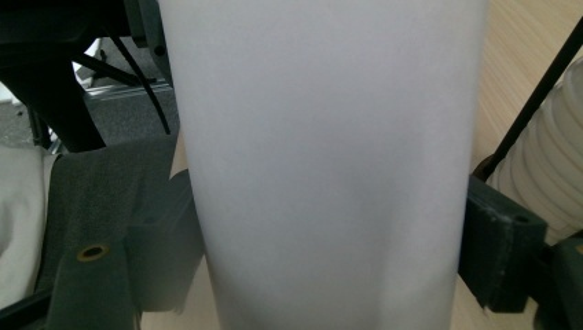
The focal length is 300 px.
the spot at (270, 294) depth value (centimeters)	6.6
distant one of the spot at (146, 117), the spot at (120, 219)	spot at (146, 117)
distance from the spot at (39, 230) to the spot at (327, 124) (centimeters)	33.0
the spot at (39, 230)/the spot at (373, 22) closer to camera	spot at (373, 22)
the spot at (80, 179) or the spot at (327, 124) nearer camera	spot at (327, 124)
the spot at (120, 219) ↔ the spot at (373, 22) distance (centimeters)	31.3
